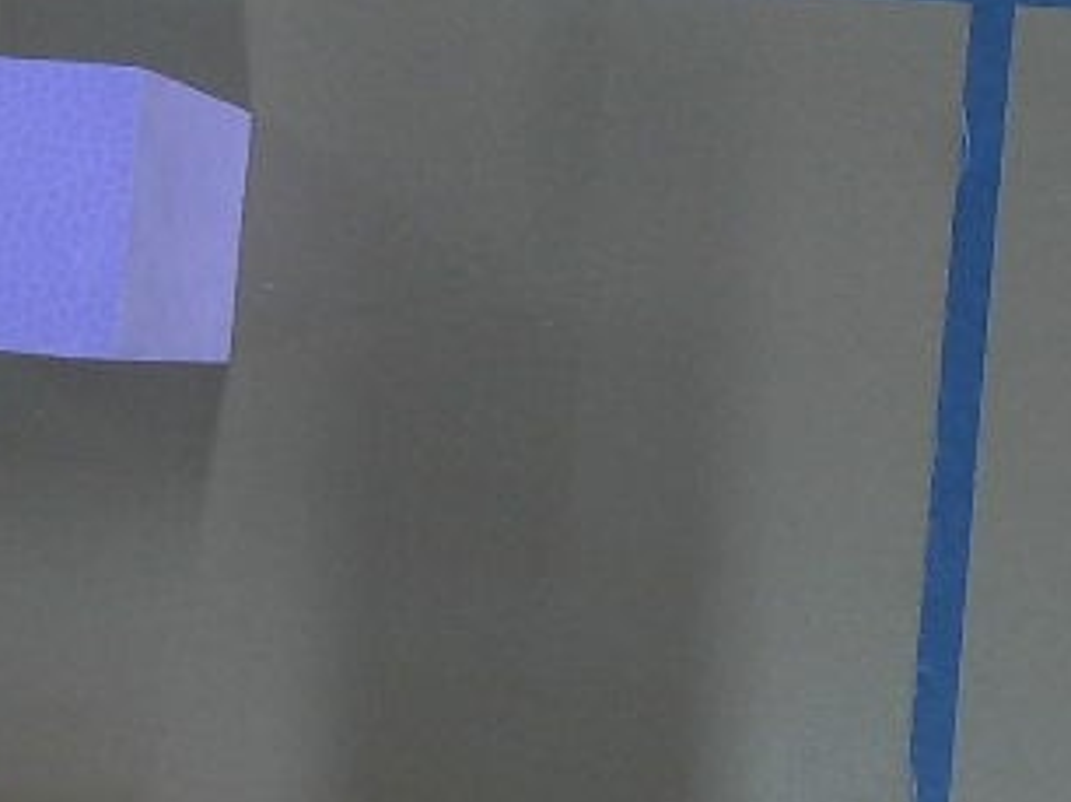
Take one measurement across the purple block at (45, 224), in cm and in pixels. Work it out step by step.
Actual size: about 6.0 cm
Edge pixels: (35, 350), (59, 60)
Apparent size = sqrt((59 - 35)^2 + (350 - 60)^2) = 291 px
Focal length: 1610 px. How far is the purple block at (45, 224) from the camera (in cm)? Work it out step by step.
Depth = focal length * actual size / apparent size = 1610 * 6.0 / 291 = 33.2 cm
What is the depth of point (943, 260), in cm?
37.4
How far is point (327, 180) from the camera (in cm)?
38.8
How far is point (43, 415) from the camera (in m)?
0.391
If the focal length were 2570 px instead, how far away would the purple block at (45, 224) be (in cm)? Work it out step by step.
Depth = focal length * actual size / apparent size = 2570 * 6.0 / 291 = 53.0 cm
